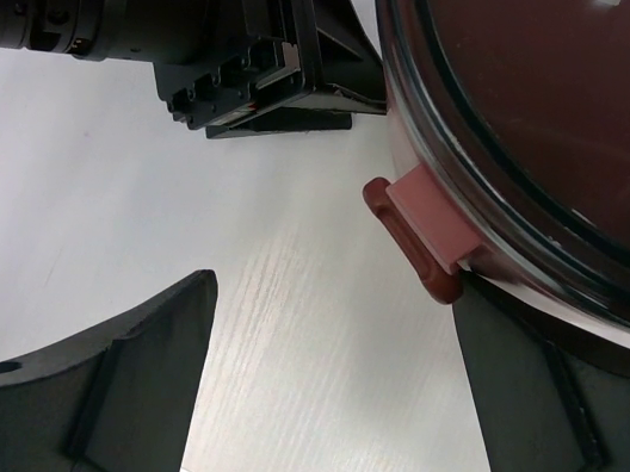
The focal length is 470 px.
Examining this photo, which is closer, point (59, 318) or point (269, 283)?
point (269, 283)

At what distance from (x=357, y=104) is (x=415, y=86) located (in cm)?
12.3

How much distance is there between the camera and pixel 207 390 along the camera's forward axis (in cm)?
26.2

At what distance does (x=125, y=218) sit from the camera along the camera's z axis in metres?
0.280

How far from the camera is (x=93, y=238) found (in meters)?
0.283

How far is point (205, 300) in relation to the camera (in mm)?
142

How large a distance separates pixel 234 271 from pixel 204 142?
3.07 inches

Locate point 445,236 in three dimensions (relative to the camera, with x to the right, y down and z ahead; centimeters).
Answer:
(2.7, 0.0, 9.6)

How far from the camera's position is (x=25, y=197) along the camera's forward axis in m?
0.294

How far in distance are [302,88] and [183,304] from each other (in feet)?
0.288

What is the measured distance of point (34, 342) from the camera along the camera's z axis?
283mm

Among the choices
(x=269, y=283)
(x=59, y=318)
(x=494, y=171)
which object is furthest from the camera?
(x=59, y=318)

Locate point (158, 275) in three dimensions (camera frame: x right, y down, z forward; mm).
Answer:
(-90, 23, 273)

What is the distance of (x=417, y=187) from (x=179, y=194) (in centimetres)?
20.5

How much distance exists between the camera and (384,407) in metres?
0.244

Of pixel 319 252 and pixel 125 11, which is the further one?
pixel 319 252

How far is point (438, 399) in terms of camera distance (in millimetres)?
240

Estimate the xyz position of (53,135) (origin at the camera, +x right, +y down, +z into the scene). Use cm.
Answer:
(-16.2, -6.3, 29.4)

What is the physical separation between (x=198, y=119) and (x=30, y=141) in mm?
164

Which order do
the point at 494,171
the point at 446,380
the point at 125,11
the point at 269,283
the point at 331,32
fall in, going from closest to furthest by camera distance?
the point at 494,171 → the point at 125,11 → the point at 331,32 → the point at 446,380 → the point at 269,283

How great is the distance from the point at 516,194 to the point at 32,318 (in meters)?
0.294

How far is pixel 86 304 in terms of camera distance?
0.917 ft

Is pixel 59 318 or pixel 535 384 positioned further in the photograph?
pixel 59 318
